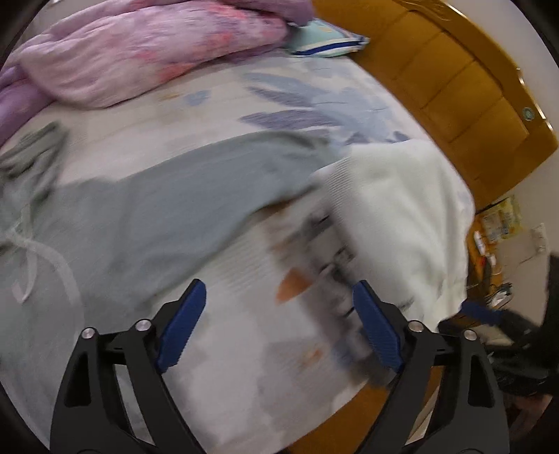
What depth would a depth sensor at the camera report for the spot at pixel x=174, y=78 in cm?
40.7cm

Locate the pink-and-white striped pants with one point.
I can't spot any pink-and-white striped pants.

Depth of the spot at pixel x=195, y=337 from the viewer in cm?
23.3cm

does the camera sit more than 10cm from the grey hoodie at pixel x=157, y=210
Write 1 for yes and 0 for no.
1

